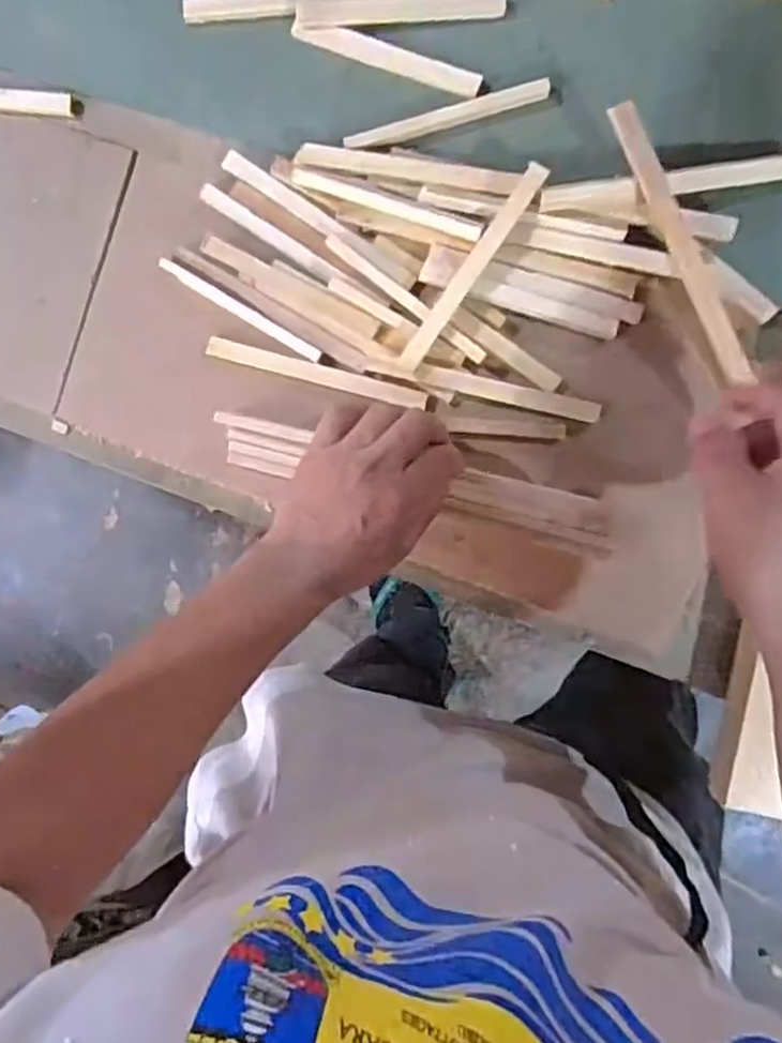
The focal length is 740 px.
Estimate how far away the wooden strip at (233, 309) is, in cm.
54.5
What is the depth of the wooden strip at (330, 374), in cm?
53.9
